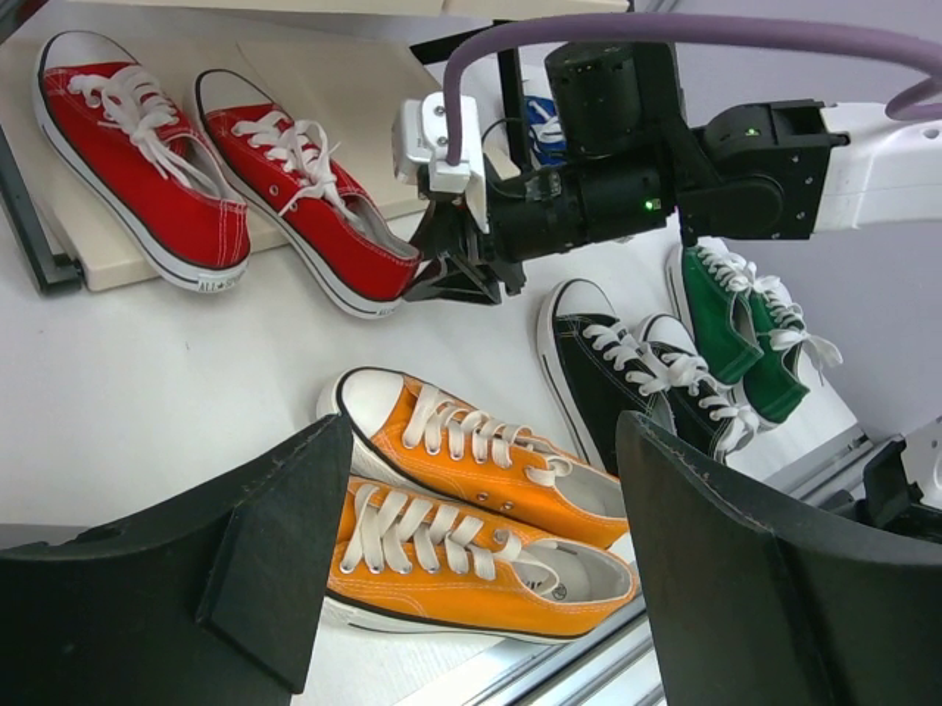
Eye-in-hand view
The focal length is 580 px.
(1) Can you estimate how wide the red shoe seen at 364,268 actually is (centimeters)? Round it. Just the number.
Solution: 6
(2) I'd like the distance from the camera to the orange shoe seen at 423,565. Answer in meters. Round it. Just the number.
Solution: 0.34
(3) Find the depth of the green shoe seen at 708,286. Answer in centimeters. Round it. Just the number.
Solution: 68
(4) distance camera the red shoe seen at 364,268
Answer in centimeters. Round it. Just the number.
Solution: 43
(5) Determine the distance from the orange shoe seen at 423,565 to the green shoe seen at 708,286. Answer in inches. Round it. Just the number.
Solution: 20
